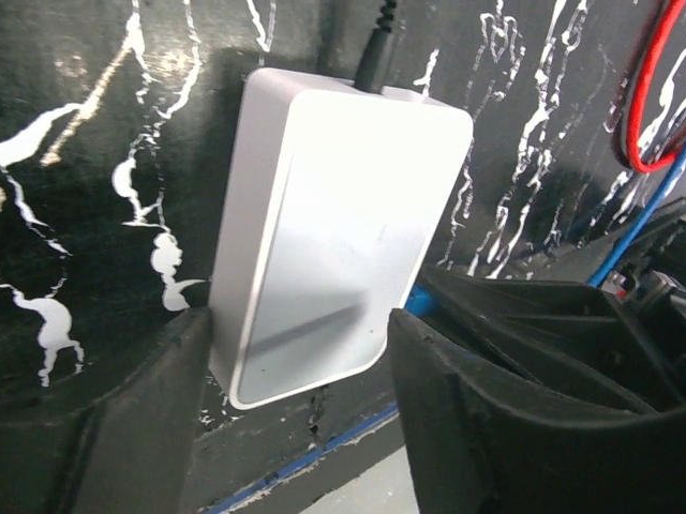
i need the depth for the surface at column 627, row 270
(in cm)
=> It's roughly 43.4 cm from the lens.
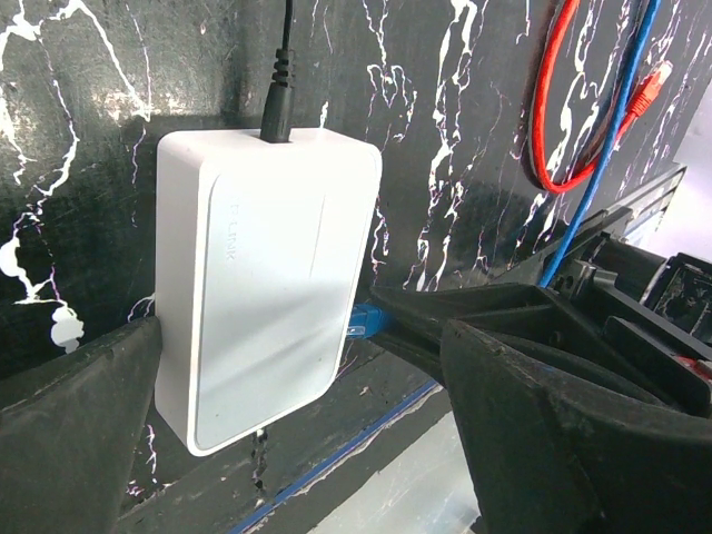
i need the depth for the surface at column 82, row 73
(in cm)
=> It's roughly 10.1 cm from the lens.
